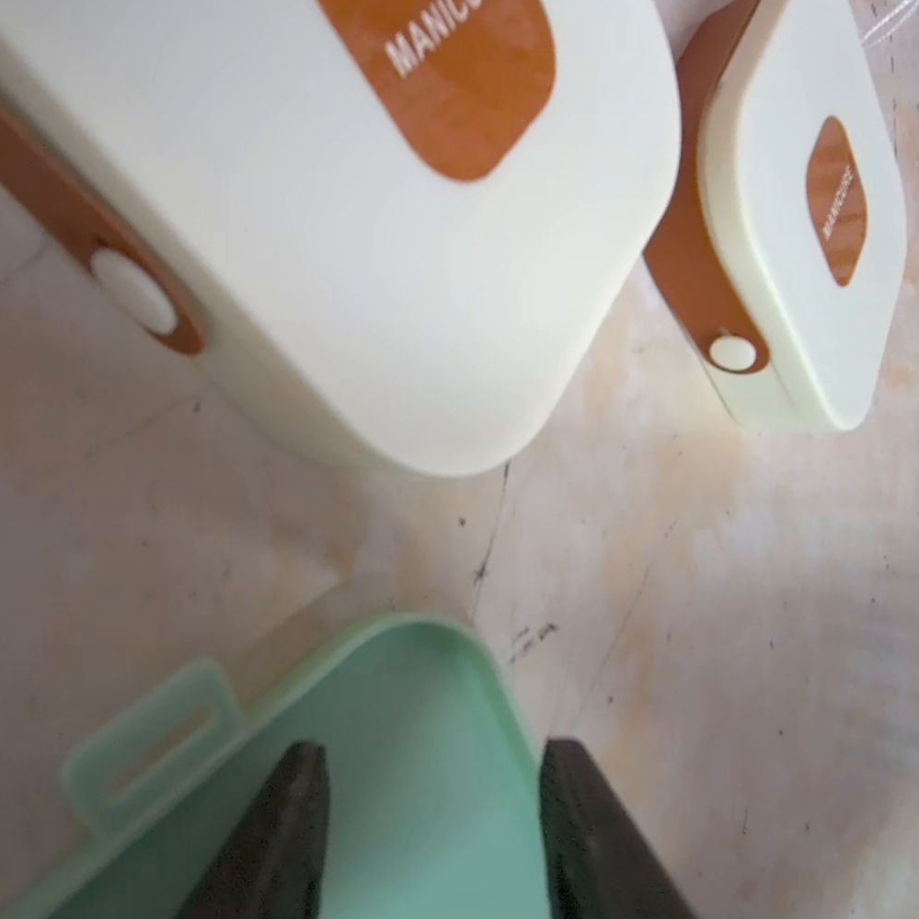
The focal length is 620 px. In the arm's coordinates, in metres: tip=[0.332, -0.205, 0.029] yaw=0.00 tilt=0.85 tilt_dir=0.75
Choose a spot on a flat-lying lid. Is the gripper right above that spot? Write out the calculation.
Flat-lying lid: at (396, 718)
Spot straight below the gripper: (379, 746)
Error right in the image ~ 0.003 m
Error up in the image ~ 0.003 m
Image right, in the arm's axes = (cos(yaw), sin(yaw)) = (cos(0.00), sin(0.00)) = (1.000, 0.000)
Image up, in the arm's axes = (-sin(yaw), cos(yaw)) = (0.000, 1.000)
Move = error right * image right + error up * image up = 0.003 * (1.000, 0.000) + 0.003 * (0.000, 1.000) = (0.003, 0.003) m
Goal = tip + move = (0.332, -0.205) + (0.003, 0.003) = (0.335, -0.202) m
Distance to move = sqrt(0.003**2 + 0.003**2) = 0.004 m
Lined up (within 0.02 m)? 0.004 < 0.02, so yes
